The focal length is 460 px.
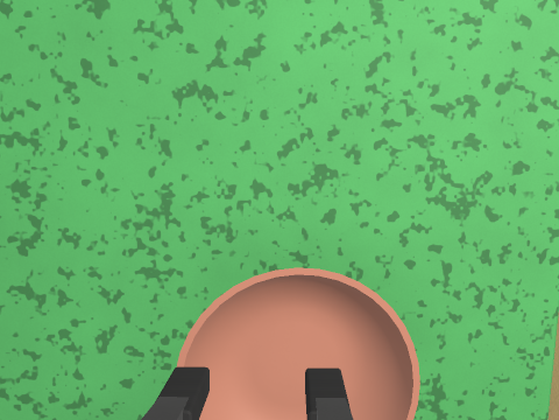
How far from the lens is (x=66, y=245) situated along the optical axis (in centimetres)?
21.9

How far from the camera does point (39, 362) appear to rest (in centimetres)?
22.5

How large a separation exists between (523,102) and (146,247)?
0.630 ft

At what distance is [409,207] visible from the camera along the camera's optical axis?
222 millimetres

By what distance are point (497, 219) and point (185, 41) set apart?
170mm

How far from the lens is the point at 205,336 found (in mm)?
206

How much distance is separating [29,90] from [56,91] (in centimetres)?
1.2

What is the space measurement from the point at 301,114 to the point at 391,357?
4.71 inches

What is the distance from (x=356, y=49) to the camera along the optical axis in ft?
0.70

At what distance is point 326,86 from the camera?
0.21 metres

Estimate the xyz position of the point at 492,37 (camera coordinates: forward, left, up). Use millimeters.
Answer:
(214, -100, 80)

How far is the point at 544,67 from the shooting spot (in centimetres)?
21.6

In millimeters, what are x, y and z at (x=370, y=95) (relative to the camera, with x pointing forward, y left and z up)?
(216, -43, 54)

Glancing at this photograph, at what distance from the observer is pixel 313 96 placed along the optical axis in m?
0.21

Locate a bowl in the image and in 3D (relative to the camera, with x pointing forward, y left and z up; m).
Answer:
[296,336], at (0.223, -0.008, -0.061)
